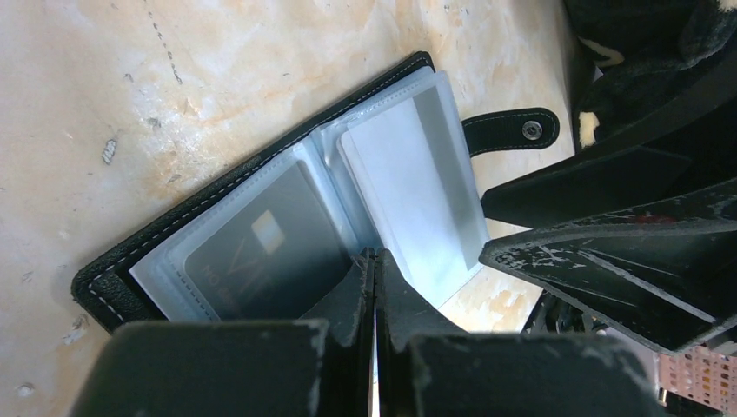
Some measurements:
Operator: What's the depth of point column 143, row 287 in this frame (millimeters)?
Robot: About 86 mm.
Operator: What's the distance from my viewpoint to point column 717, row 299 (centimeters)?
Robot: About 12.6 cm.
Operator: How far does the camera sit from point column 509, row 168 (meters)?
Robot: About 0.248 m.
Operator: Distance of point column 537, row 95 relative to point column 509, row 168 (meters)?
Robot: About 0.070 m.
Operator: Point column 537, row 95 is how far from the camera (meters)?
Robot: About 0.276 m.
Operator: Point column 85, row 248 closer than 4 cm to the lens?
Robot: Nope.
